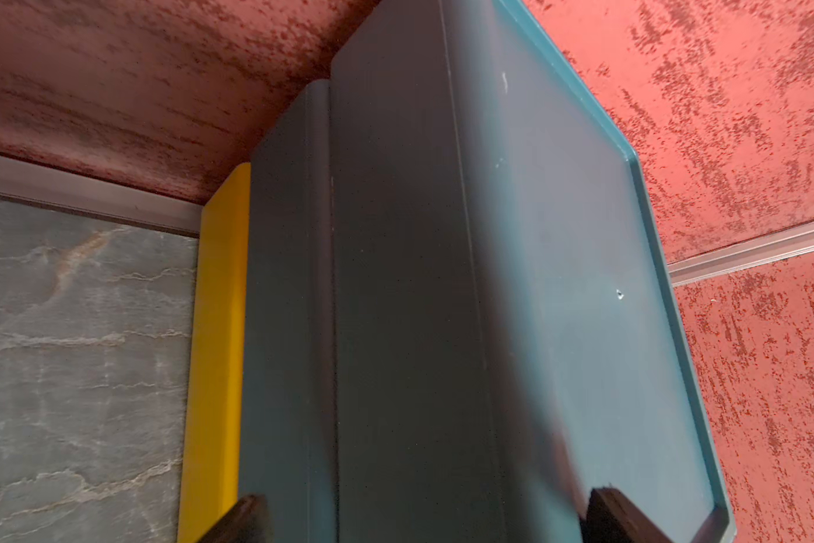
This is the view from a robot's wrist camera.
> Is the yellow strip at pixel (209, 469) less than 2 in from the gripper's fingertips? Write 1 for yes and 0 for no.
0
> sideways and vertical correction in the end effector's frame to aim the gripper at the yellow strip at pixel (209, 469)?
left 4.1 in / down 2.7 in
